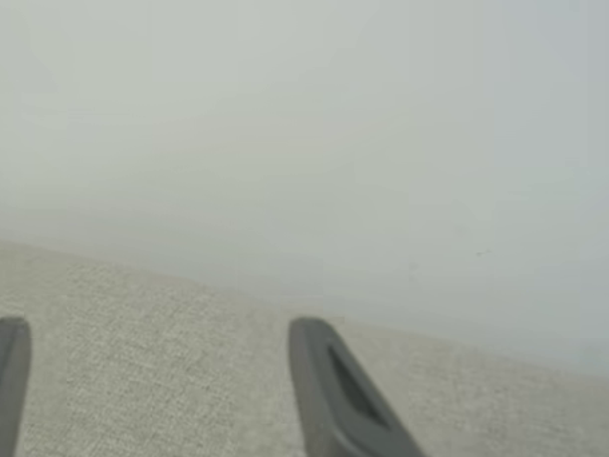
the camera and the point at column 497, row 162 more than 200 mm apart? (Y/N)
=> Y.
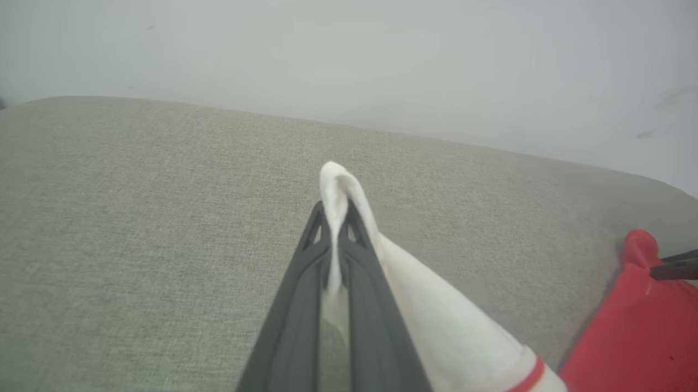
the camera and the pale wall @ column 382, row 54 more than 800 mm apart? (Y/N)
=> N.
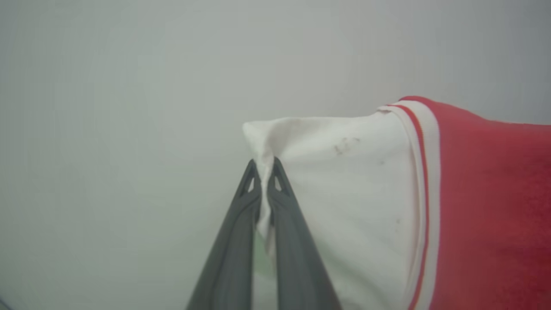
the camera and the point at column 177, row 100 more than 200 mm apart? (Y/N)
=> Y.
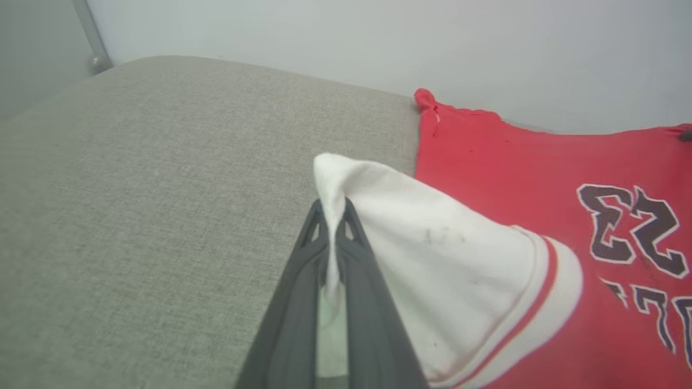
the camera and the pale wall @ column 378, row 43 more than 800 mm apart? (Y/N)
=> N.
